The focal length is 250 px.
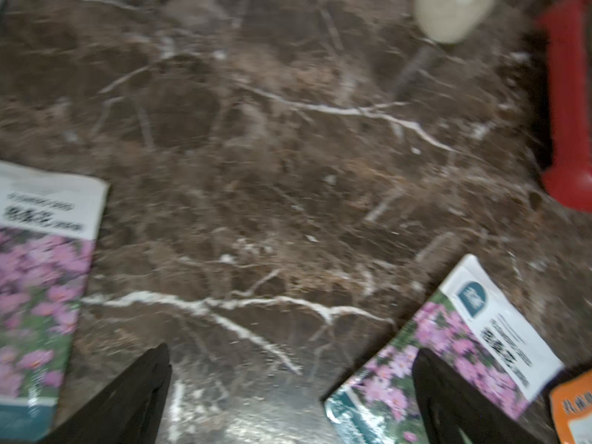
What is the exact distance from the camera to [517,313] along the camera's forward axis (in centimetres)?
21.7

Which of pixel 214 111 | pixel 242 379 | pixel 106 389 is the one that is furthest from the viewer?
pixel 214 111

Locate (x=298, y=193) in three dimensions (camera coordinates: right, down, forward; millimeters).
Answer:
(1, -22, 207)

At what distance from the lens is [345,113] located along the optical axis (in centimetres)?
22.2

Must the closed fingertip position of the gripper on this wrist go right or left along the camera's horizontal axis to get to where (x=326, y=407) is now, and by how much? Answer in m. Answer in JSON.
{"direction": "right", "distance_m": 0.026}

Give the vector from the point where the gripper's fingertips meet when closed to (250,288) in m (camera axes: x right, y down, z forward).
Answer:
(-0.032, -0.002, 0.097)

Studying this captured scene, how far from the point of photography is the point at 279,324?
7.56 inches

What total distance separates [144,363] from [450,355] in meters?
0.22

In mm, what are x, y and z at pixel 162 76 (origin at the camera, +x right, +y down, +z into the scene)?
(-112, -113, 203)

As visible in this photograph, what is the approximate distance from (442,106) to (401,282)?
6.17 inches

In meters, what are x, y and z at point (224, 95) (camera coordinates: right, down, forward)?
(-0.062, -0.100, 0.209)

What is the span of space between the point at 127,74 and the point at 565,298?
42.1 centimetres

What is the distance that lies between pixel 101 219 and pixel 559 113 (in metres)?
0.38

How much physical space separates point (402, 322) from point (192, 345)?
0.17 metres

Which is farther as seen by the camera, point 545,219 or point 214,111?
point 545,219

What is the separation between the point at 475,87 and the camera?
0.796ft

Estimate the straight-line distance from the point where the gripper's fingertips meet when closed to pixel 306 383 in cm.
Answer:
11.6

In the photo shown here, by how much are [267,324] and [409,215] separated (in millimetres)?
146

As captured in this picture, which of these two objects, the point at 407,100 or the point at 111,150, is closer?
the point at 111,150

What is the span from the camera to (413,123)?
23.0 centimetres

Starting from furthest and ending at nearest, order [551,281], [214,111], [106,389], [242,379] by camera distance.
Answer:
[551,281] > [214,111] > [242,379] > [106,389]

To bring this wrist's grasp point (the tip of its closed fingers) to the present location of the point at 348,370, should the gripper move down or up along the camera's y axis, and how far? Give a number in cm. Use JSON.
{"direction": "down", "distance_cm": 5.9}

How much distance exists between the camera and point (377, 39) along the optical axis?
0.23 m

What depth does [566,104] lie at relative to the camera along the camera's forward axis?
0.21 m

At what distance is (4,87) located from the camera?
7.29 inches

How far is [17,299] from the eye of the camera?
163mm

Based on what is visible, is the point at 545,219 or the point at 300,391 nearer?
the point at 300,391
